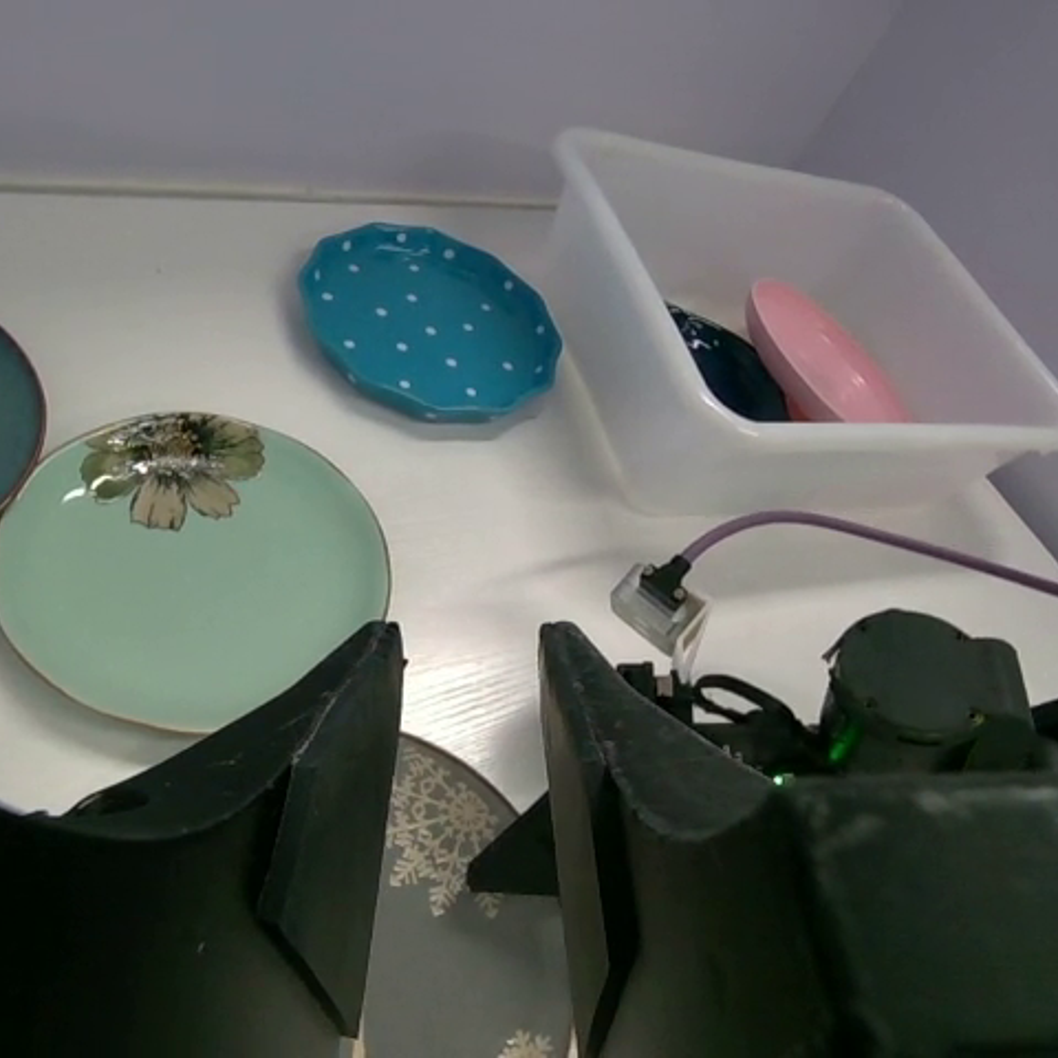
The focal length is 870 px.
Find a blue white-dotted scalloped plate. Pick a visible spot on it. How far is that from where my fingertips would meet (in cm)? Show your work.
Where the fingertips would meet: at (465, 635), depth: about 14.9 cm
Blue white-dotted scalloped plate: at (417, 314), depth: about 64.6 cm
Forward = object depth - fingertip depth = 64.6 - 14.9 = 49.7 cm
Right of the fingertips: about -5.6 cm
Down from the fingertips: about -18.7 cm
Straight-line distance = sqrt(forward^2 + right^2 + down^2) = sqrt(49.7^2 + (-5.6)^2 + (-18.7)^2) = 53.4 cm
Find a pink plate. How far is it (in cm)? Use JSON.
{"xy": [834, 369], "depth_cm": 78.1}
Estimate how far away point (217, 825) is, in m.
0.06
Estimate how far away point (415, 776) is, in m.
0.43
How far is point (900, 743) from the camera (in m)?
0.31
